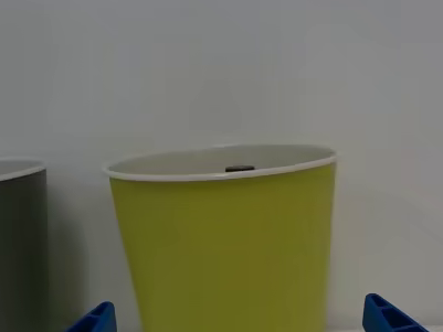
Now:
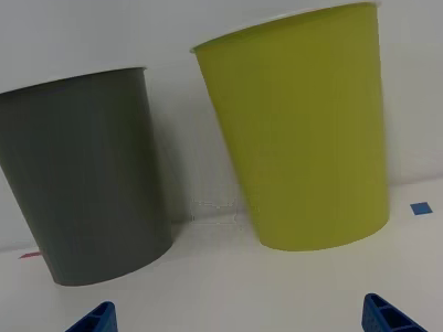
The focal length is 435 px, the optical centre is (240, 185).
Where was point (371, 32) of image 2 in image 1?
[327, 195]
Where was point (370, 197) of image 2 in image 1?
out of view
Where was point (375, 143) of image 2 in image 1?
[315, 321]
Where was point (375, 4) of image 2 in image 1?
[333, 163]
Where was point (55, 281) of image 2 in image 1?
out of view
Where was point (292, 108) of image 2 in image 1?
[218, 283]
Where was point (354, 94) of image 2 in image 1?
[297, 271]
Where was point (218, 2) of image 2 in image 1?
[154, 98]
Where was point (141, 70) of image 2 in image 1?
[41, 176]
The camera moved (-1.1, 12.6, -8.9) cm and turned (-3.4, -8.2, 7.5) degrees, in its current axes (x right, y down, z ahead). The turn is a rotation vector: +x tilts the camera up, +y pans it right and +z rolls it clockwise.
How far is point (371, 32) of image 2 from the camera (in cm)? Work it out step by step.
In image 1: (327, 195)
Lens distortion: small
With the camera's turn undone = (327, 195) rotated by (3.4, 8.2, -7.5) degrees = (393, 153)
Disparity in y = 153 - 32 = 121 px
Pixels from centre = 153 - 185 = -32 px
Depth = (focal length * move down - pixels from centre * move ahead) / disparity = (435 * 12.6 - (-32) * (-8.9)) / 121 = (5481 - 284.8) / 121 = 5196.2 / 121 = 42.9 cm
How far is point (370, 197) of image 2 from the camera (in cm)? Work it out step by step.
In image 1: out of view, so can't triangulate
Depth ~ 45.8 cm
